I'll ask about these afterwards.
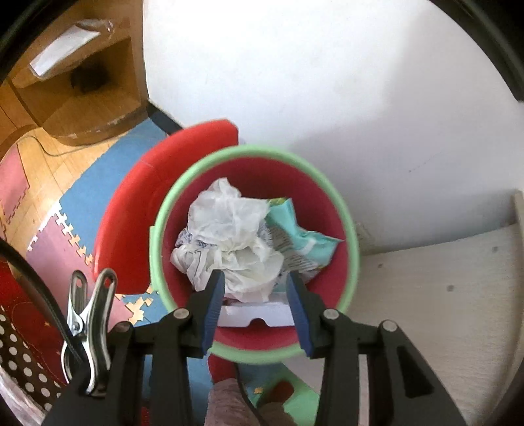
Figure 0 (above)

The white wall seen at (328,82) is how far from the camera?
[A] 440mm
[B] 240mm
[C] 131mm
B
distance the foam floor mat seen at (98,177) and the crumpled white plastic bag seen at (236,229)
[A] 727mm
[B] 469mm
A
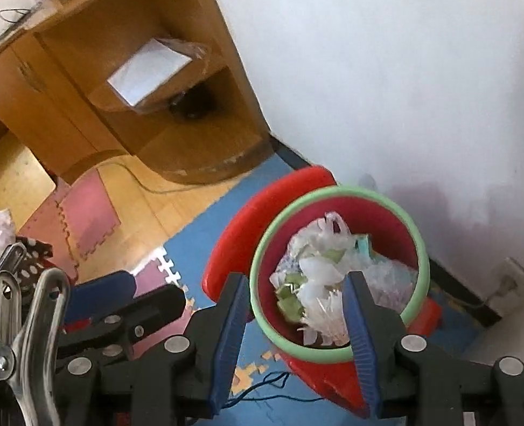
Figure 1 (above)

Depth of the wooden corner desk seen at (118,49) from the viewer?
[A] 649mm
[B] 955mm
B
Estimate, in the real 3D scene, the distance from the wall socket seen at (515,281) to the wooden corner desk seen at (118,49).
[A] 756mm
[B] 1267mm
B
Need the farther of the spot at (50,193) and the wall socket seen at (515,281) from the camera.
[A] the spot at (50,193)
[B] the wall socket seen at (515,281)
A
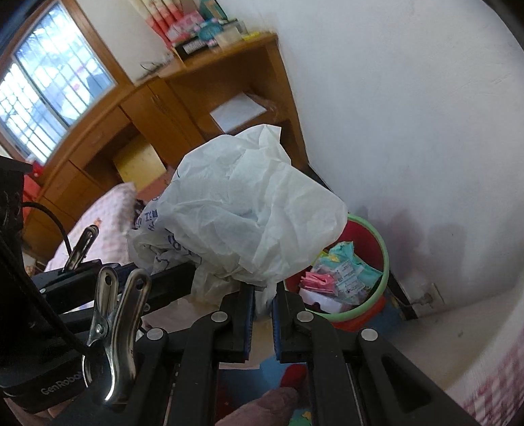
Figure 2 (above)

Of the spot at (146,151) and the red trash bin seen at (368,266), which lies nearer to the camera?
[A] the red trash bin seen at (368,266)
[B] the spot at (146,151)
A
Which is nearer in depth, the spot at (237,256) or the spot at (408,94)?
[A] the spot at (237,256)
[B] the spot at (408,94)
A
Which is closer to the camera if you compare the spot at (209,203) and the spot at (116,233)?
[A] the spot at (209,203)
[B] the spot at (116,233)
A
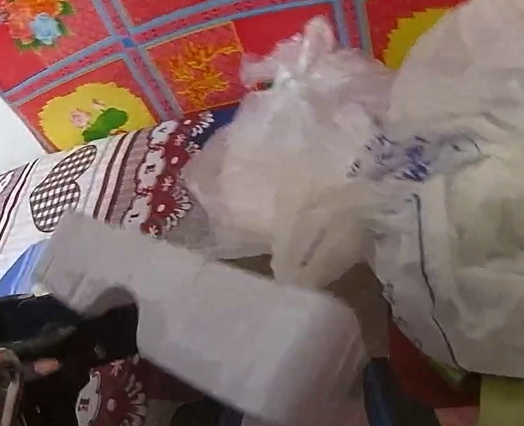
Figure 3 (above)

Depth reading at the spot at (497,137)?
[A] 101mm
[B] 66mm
A
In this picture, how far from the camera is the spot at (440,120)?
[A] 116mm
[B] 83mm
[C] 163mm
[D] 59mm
A
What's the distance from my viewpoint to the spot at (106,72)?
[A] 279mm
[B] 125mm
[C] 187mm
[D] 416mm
A
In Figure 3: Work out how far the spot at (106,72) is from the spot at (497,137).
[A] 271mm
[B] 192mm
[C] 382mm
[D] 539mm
A
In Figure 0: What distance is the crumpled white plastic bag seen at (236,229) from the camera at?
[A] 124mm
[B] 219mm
B
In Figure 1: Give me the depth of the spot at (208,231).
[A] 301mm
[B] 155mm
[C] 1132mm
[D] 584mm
C
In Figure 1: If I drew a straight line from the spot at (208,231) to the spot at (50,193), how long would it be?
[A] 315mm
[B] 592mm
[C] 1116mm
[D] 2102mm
C
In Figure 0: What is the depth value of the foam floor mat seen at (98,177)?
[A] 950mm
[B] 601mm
B
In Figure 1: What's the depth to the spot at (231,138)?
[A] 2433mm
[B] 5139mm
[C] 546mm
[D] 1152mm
D
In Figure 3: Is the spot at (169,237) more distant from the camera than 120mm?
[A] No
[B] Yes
B
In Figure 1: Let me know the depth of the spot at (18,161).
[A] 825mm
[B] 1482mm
B
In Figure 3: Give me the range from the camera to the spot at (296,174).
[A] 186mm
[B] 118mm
A
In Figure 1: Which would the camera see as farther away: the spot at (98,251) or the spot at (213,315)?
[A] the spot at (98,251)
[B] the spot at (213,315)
A
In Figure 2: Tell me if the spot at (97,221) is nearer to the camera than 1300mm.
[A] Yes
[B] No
A
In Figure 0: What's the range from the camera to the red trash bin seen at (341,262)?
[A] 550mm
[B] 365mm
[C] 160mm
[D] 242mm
D
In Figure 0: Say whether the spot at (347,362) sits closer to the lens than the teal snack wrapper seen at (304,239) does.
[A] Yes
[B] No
A
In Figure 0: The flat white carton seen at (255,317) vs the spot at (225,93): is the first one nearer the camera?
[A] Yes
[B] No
A
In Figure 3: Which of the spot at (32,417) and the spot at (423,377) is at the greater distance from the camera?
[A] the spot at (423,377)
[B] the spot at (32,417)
A
